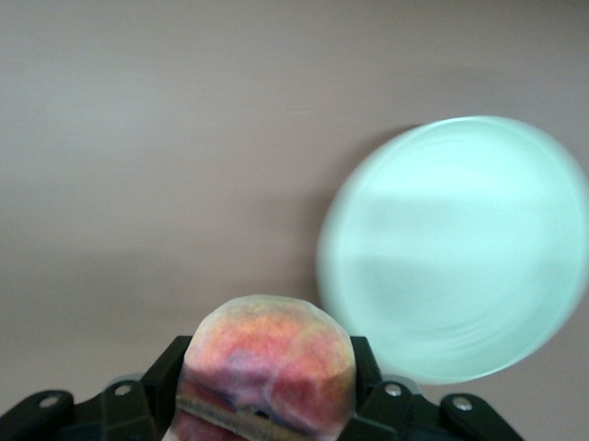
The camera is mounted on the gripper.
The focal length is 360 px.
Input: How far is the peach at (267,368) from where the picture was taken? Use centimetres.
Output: It's about 11.9 cm away.
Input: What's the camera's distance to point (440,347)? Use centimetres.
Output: Its depth is about 32.1 cm.
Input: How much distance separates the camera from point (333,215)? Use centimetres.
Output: Point (333,215) sits about 29.9 cm away.
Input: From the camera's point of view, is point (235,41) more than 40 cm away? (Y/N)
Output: N
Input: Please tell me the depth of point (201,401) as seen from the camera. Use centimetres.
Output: It's 12.4 cm away.
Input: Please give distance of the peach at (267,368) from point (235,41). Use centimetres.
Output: I'd say 24.5 cm.
